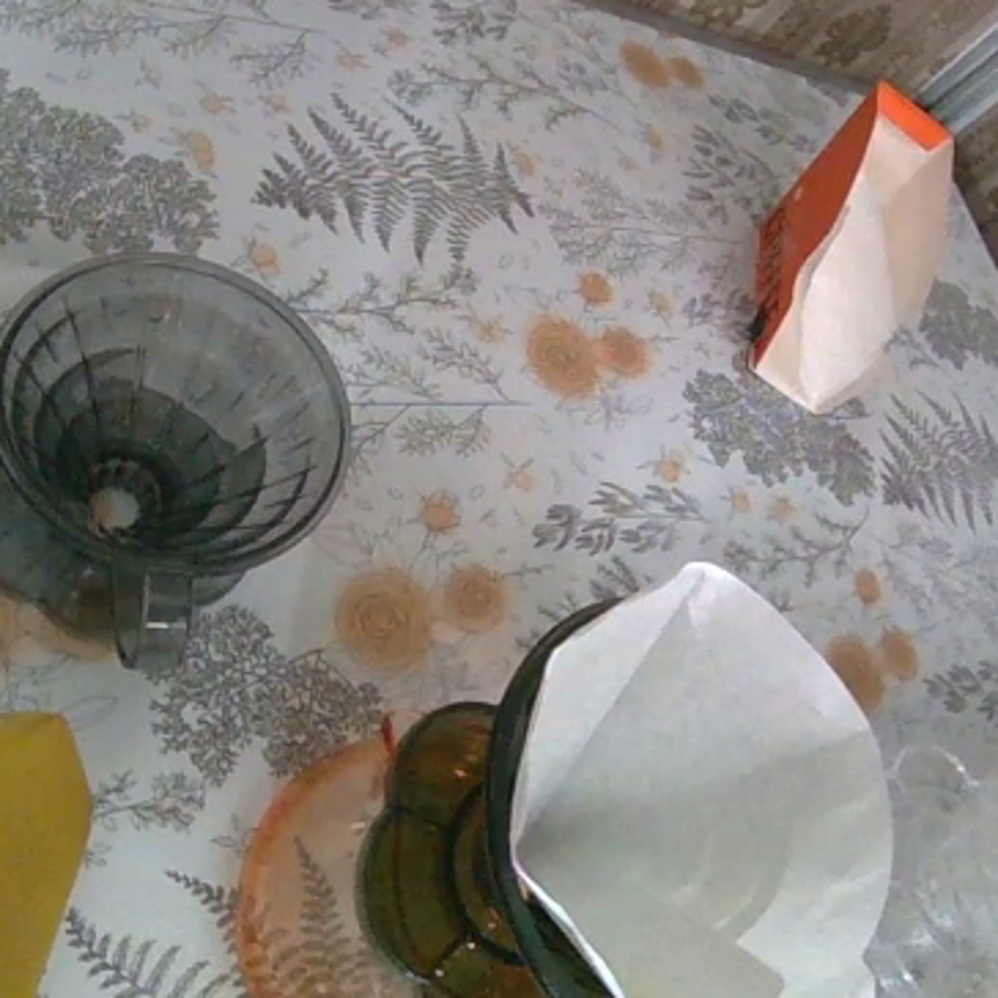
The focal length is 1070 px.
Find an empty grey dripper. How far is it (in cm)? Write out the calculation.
Pixel: (163, 423)
Edge pixels: (44, 613), (247, 281)
Apparent span = sqrt((247 - 44)**2 + (613 - 281)**2) = 389 px
Real span ~ 12.3 cm
Distance = focal length * real span / apparent span = 1070 * 12.3 / 389 = 33.8 cm
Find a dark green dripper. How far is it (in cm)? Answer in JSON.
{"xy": [440, 870], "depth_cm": 28.3}
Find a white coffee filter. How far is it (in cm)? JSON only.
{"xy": [697, 788], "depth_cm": 28.1}
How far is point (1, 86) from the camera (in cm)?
42.5
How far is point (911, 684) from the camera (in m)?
0.568
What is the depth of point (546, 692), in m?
0.230
